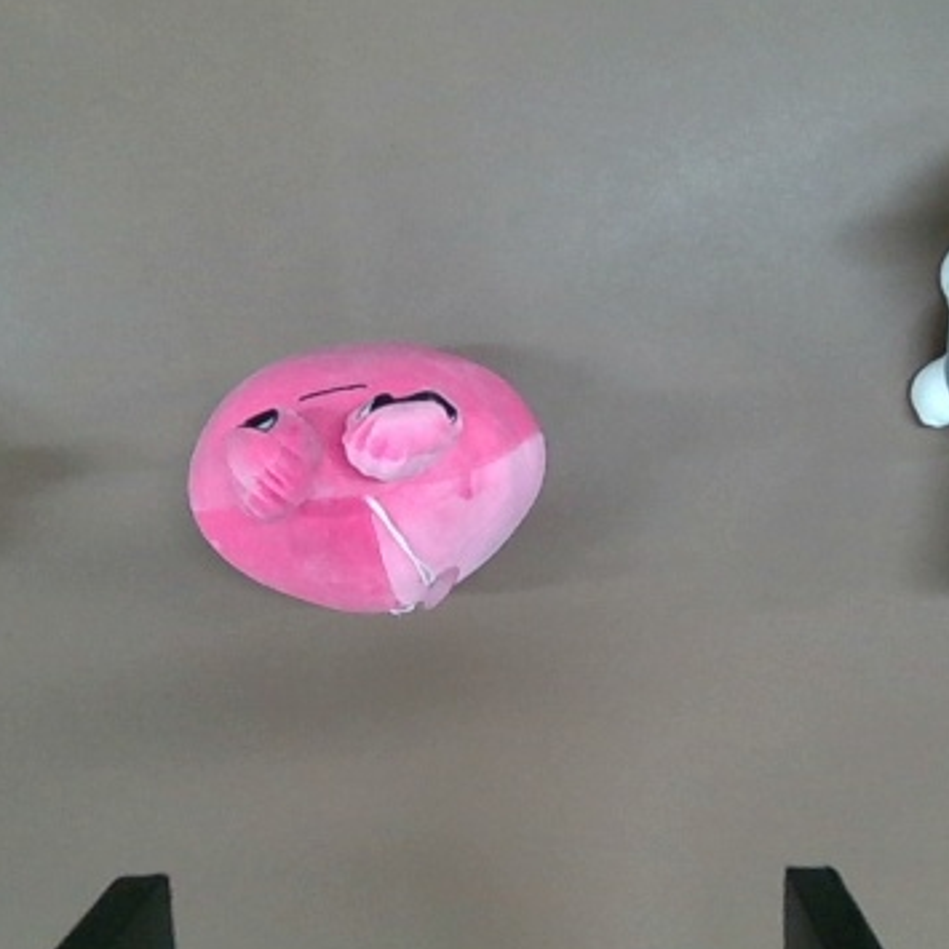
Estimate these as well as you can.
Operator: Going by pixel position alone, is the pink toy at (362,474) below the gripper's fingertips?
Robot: no
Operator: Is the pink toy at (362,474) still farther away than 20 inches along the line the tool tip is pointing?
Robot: no
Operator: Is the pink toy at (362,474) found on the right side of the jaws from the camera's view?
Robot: no
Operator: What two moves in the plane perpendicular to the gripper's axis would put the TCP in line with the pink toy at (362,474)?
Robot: left 2.9 inches and up 1.6 inches
